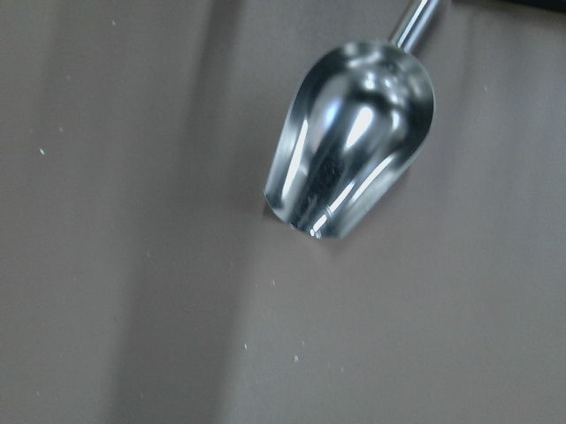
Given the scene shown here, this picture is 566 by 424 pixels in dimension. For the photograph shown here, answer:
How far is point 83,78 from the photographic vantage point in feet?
1.075

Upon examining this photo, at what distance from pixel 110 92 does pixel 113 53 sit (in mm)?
31

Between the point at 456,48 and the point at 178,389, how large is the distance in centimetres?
34.9

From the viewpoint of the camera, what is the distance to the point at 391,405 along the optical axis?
0.320 m

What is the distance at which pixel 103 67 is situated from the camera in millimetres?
328

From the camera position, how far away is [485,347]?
1.046 ft

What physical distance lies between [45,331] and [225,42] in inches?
10.68

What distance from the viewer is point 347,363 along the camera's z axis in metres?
0.321

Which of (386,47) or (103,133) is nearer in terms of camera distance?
(386,47)

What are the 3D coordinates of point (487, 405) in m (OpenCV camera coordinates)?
(0.159, 0.152, 0.318)

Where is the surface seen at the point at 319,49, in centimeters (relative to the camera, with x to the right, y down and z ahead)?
(2.8, -12.8, 32.5)

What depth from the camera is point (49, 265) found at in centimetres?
32.5

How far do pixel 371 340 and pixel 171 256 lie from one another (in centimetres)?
17.1

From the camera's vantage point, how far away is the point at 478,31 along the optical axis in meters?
0.323

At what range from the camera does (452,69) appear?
323 millimetres

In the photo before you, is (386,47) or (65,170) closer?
(386,47)

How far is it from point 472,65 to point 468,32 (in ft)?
0.089

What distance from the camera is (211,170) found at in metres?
0.325

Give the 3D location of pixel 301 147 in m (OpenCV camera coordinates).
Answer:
(0.012, -0.047, 0.299)

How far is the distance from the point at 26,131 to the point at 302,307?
0.858 ft
